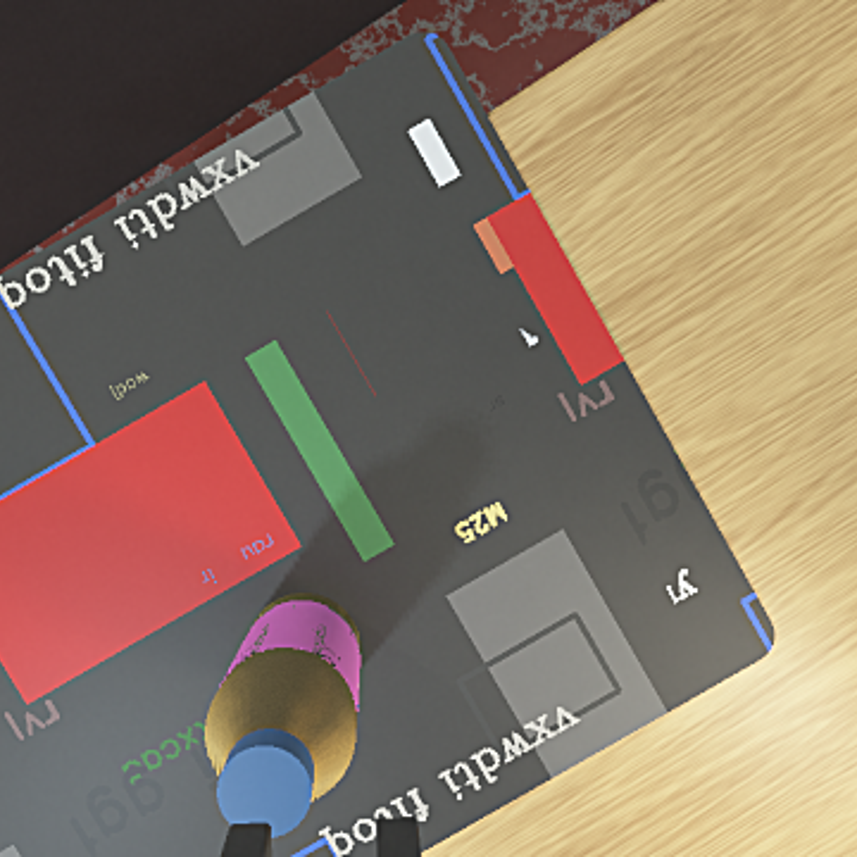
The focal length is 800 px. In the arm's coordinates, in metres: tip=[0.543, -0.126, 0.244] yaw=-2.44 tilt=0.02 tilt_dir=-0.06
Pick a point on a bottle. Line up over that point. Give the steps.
Bottle: at (286, 712)
Where the gripper would land: (355, 564)
Offset right in the picture ≈ -0.022 m
Offset up in the picture ≈ -0.025 m
Picture right, in the arm's axes = (cos(yaw), sin(yaw)) = (cos(-2.44), sin(-2.44)) = (-0.764, -0.645)
Picture up, in the arm's axes = (-sin(yaw), cos(yaw)) = (0.645, -0.764)
Move = offset right * picture right + offset up * picture up = -0.022 * (-0.764, -0.645) + (-0.025) * (0.645, -0.764) = (0.001, 0.033) m
New position = tip + move = (0.543, -0.126) + (0.001, 0.033) = (0.544, -0.093) m
Distance to move = sqrt(0.001^2 + 0.033^2) = 0.033 m
Lined up to begin with (within 0.02 m)? 0.033 >= 0.02, so no
